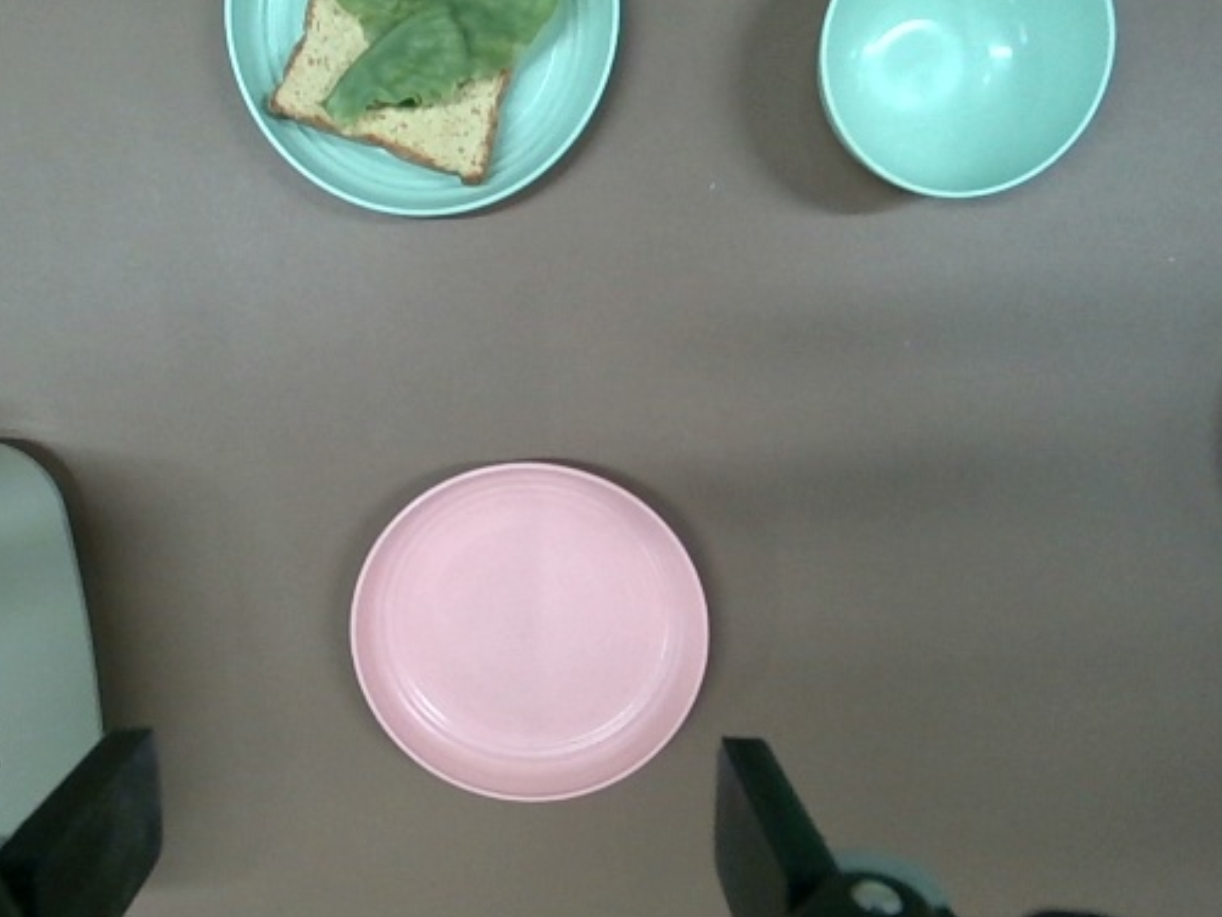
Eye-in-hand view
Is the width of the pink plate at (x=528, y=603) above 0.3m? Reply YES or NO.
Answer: NO
